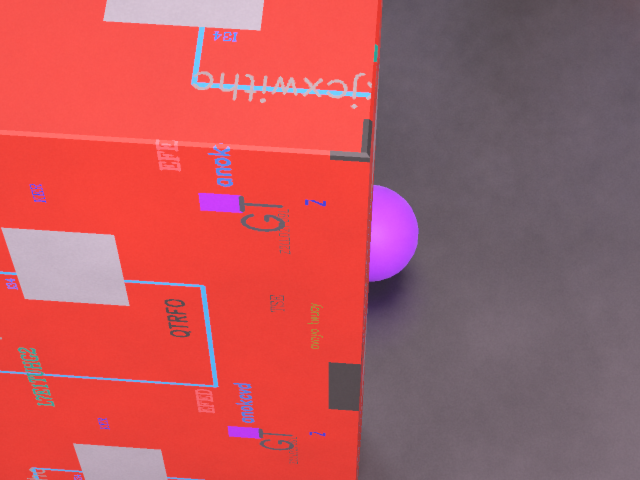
Comparing how far the spot at pixel column 320, row 365 and the spot at pixel column 625, row 394 are from the camera, the farther is the spot at pixel column 625, row 394.
The camera sees the spot at pixel column 306, row 464 at a depth of fifty-three centimetres.
Seen from the camera, the spot at pixel column 543, row 417 lies at a depth of sixty-five centimetres.
By my estimate, the spot at pixel column 115, row 152 is thirty-seven centimetres from the camera.
The distance from the camera to the spot at pixel column 261, row 319 is forty-four centimetres.
The camera is separated from the spot at pixel column 3, row 26 by thirty-nine centimetres.
